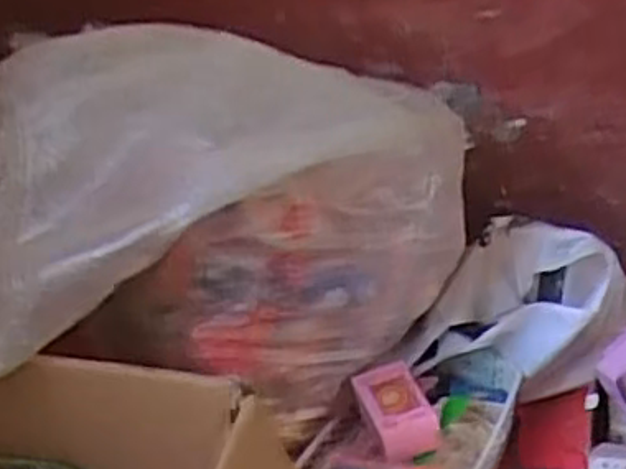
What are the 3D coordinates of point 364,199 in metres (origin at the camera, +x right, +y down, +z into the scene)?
(0.051, -0.033, 0.953)

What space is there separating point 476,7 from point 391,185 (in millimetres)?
341

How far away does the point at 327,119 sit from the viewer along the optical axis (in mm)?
956

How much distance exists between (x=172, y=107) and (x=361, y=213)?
0.673ft

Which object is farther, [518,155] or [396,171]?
[518,155]

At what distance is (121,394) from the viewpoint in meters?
0.940

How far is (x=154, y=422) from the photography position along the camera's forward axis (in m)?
0.968

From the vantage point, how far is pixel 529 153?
1.268 m

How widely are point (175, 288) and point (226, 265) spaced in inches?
2.57

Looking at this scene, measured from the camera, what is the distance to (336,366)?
1084mm

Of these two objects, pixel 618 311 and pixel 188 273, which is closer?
pixel 188 273

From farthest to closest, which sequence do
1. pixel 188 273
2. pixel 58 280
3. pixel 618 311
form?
pixel 618 311 → pixel 188 273 → pixel 58 280

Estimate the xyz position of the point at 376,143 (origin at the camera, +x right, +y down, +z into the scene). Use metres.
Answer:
(0.061, -0.085, 0.934)

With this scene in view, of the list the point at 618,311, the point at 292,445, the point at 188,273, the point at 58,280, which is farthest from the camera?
the point at 618,311

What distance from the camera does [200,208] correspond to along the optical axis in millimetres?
882

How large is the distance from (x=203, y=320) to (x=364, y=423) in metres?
0.235

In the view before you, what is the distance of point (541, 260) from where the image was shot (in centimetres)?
113.1

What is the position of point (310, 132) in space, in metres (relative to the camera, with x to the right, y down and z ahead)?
(-0.001, -0.095, 0.934)

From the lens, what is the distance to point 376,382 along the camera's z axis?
109.5 centimetres

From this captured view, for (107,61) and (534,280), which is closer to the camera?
(107,61)

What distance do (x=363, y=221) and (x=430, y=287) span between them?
0.578 feet

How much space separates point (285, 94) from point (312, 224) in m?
0.129

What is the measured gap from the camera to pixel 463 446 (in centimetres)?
106.9
